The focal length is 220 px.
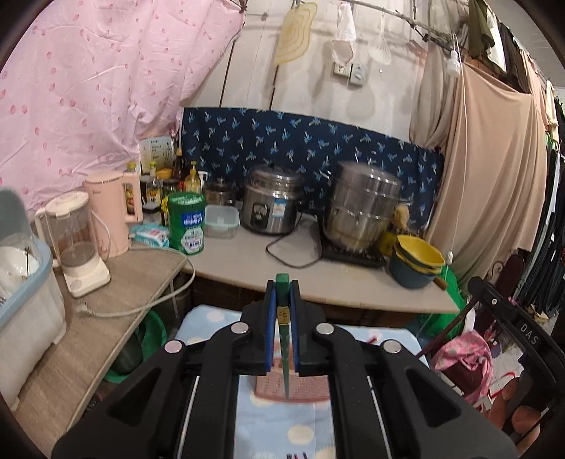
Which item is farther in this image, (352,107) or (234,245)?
(352,107)

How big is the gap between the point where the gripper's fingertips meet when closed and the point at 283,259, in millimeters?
655

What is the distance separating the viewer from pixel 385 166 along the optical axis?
1022mm

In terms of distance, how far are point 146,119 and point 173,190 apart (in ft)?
1.22

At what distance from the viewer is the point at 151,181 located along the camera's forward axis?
0.80 metres

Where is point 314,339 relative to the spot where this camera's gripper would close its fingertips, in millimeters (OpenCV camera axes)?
(12, 6, -59)

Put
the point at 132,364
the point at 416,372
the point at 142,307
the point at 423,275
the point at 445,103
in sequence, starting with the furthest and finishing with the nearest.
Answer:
the point at 445,103
the point at 423,275
the point at 132,364
the point at 142,307
the point at 416,372

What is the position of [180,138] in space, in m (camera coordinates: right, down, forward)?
(-0.576, -0.514, 1.058)

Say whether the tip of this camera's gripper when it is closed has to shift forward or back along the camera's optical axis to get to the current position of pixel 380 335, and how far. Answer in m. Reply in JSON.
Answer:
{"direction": "forward", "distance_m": 0.417}

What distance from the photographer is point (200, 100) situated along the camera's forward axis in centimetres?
104.3

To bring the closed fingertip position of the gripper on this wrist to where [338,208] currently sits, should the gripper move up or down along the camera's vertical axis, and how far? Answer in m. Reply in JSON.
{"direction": "up", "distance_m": 0.112}

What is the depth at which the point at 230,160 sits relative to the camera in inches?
43.75

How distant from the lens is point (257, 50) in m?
0.91

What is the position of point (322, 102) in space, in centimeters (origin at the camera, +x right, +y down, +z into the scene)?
(21.4, -68.4, 102.0)

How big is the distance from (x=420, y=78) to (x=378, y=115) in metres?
0.43

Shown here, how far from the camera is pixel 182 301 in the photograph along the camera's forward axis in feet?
2.67

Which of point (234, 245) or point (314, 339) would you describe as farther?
point (234, 245)

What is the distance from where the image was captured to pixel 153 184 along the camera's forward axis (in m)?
0.80

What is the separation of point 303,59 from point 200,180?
0.87 meters

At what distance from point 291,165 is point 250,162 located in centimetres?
21.7

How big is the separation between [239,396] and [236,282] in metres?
0.35

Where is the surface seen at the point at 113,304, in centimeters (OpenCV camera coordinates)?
(-40.9, 18.1, 38.4)

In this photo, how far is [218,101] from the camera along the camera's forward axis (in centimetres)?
104.6

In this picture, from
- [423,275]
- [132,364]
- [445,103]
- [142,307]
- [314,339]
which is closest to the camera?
[314,339]

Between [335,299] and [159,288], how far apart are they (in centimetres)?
51.1

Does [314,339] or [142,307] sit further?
[142,307]

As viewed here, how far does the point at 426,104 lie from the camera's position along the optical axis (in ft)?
2.86
